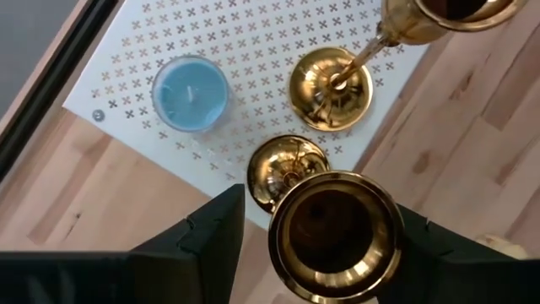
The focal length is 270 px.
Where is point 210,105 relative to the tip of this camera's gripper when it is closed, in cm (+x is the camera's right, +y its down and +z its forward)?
(-5.2, -5.2, 7.5)

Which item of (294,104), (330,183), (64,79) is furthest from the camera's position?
(64,79)

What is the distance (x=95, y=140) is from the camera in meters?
0.374

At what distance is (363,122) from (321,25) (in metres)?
0.085

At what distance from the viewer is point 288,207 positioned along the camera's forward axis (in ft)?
0.238

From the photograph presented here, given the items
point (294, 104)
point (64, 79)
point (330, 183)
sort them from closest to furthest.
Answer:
1. point (330, 183)
2. point (294, 104)
3. point (64, 79)

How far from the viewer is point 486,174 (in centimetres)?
38.4

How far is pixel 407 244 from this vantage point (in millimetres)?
68

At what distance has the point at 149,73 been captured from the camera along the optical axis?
220 mm

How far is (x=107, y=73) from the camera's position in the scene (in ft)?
0.721

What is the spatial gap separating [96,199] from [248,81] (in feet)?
0.979

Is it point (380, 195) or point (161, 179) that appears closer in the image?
point (380, 195)

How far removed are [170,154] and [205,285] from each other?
0.576ft

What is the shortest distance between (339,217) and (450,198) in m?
0.388

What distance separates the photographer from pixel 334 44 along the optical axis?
0.727ft

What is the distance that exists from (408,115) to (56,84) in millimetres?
482

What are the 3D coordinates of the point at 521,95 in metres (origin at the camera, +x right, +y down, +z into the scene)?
(0.352, -0.083, 0.380)

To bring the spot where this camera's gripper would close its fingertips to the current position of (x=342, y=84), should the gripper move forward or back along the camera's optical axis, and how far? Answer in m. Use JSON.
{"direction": "forward", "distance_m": 0.095}

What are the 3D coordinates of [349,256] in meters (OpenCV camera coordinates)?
(0.022, 0.028, 0.075)

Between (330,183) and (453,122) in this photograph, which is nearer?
(330,183)

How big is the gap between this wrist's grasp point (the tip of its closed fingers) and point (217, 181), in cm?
12.7

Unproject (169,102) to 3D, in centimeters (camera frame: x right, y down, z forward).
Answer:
(-6.8, -3.4, 18.2)

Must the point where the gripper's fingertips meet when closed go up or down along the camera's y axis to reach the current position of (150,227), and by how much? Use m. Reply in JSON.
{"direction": "down", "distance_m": 0.083}

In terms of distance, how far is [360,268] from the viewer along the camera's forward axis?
2.87 inches

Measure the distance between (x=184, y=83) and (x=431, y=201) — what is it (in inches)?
14.44

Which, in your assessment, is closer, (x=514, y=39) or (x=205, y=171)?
(x=205, y=171)

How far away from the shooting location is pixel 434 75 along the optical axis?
1.240 ft
